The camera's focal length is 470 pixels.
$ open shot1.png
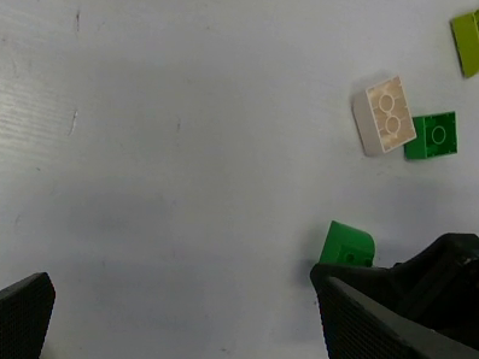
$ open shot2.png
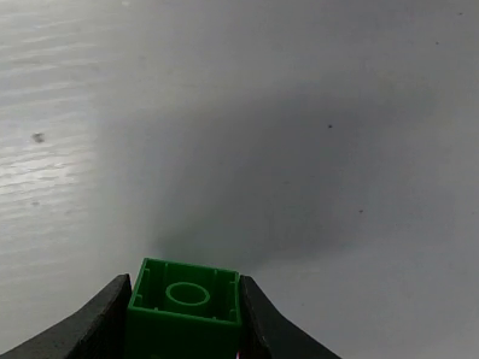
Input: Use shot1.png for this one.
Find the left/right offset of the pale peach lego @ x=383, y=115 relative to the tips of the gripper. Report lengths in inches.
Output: 5.1 to the right
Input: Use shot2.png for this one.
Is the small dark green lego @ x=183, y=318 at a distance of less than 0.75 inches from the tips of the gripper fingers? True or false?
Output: False.
